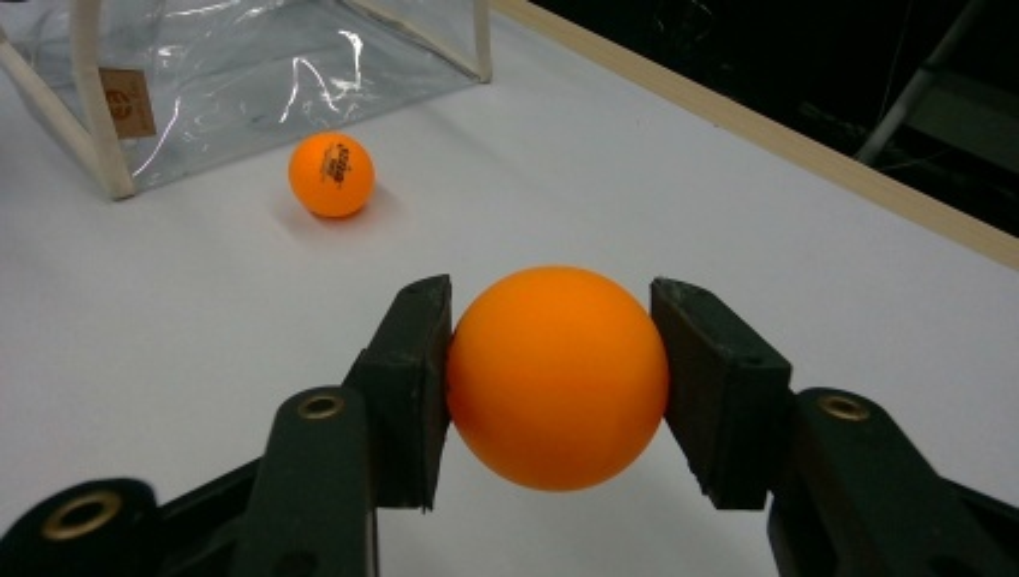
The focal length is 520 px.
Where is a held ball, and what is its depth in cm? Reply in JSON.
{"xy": [553, 376], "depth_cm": 7.6}
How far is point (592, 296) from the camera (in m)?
0.083
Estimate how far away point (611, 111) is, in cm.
37.3
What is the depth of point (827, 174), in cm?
38.5
